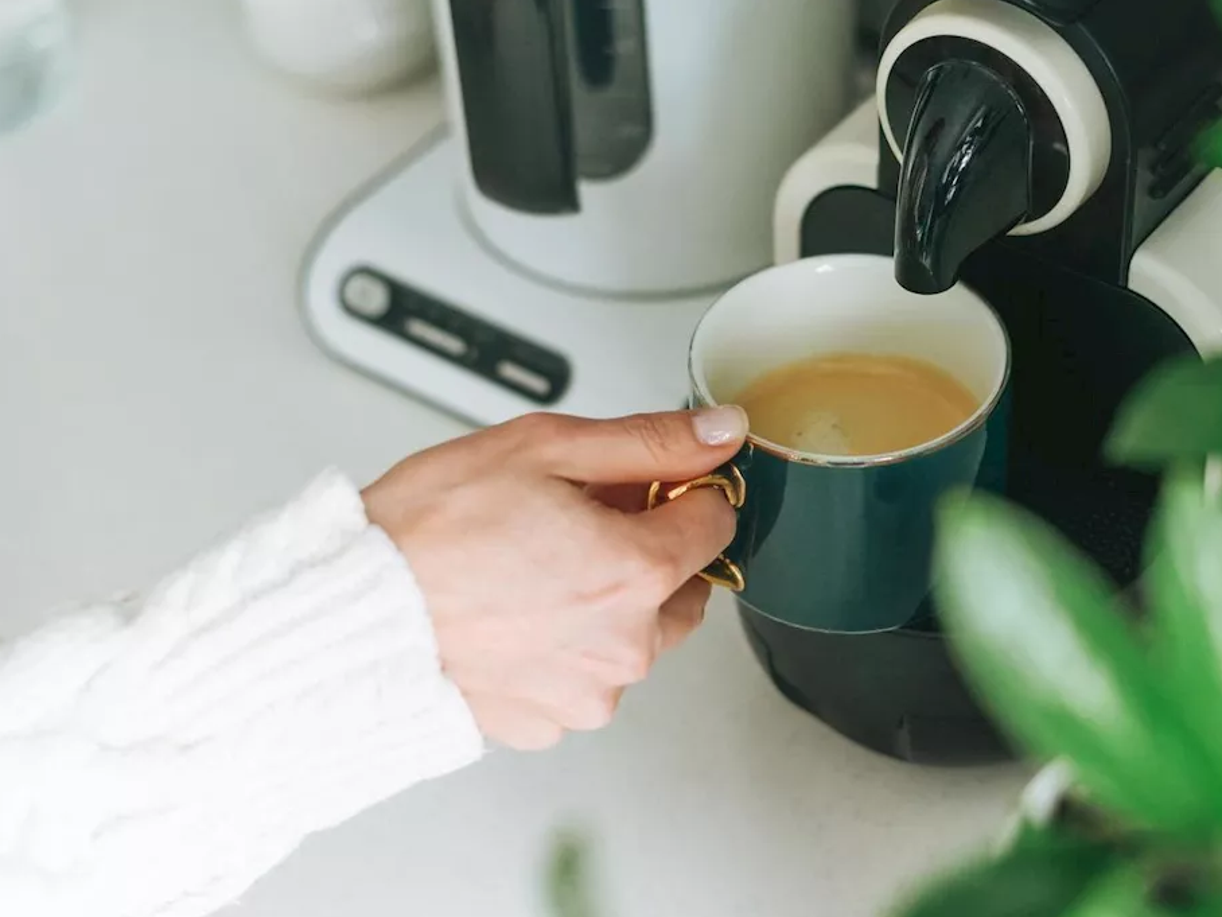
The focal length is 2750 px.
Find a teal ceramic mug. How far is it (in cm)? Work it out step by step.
Location: (844, 501)
Edges: (820, 628), (864, 256)
Apparent size = √((864 − 820)² + (628 − 256)²) = 375 px
Real size ≈ 10.7 cm
Depth = focal length × real size / apparent size = 2750 × 10.7 / 375 = 78.5 cm
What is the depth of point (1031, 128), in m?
0.77
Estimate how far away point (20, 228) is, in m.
1.08
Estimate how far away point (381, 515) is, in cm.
79.7
